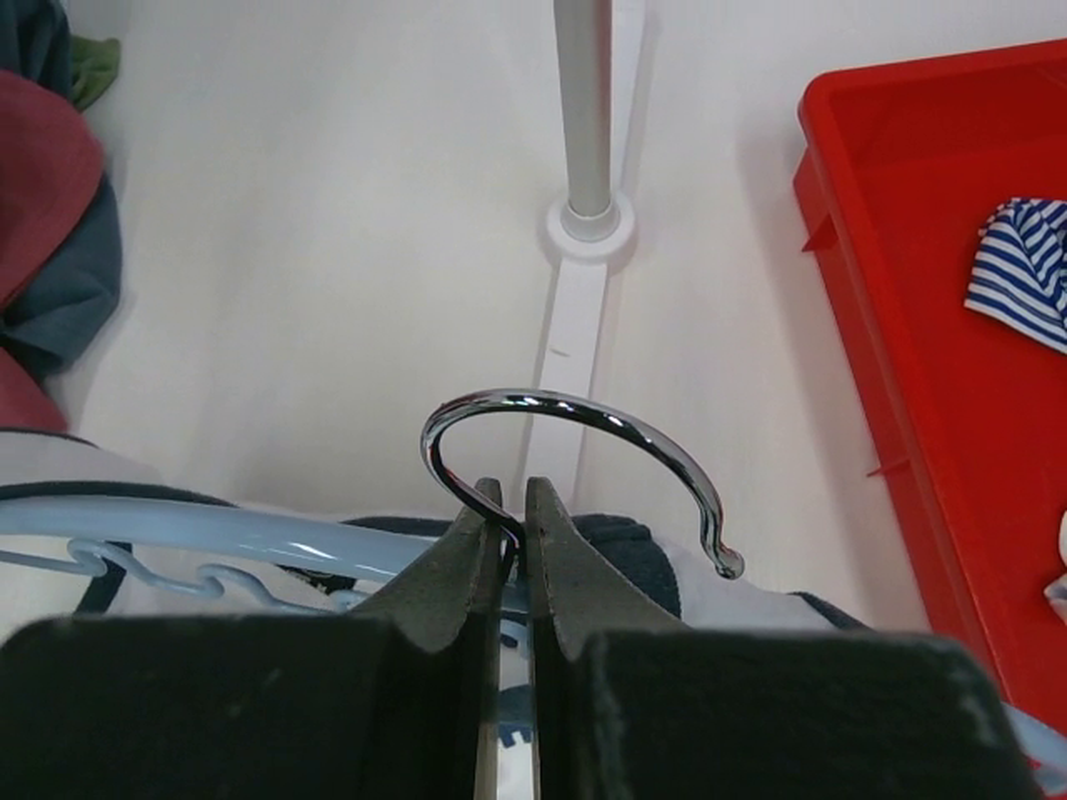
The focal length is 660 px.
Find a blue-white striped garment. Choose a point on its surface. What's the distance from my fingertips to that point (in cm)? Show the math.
Where the fingertips would meet: pixel (516, 494), depth ≈ 14.9 cm
Blue-white striped garment: pixel (1017, 287), depth ≈ 38.8 cm
Forward = object depth - fingertip depth = 38.8 - 14.9 = 23.9 cm
Right of the fingertips ≈ 29.5 cm
Down from the fingertips ≈ -9.1 cm
Straight-line distance = sqrt(forward^2 + right^2 + down^2) = sqrt(23.9^2 + 29.5^2 + (-9.1)^2) = 39.0 cm
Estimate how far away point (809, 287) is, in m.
0.411
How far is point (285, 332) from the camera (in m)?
0.415
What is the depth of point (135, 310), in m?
0.424
